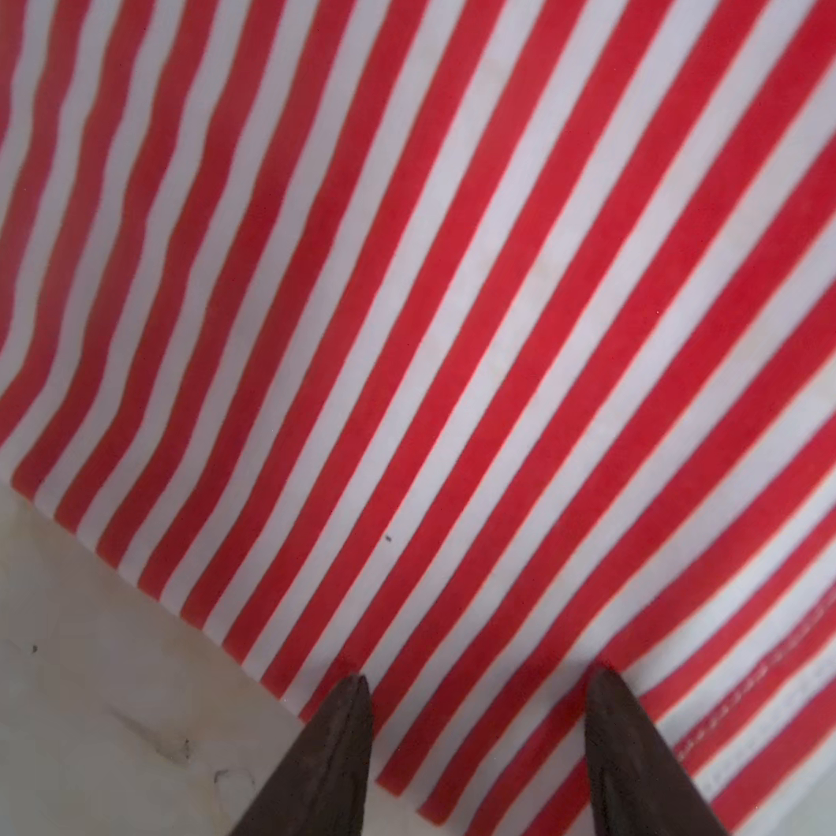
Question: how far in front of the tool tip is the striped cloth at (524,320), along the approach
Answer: Approx. 1.9 centimetres

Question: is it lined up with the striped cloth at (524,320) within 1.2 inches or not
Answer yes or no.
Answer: No

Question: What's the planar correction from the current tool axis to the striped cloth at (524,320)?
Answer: 1.0 centimetres to the right, then 6.3 centimetres up

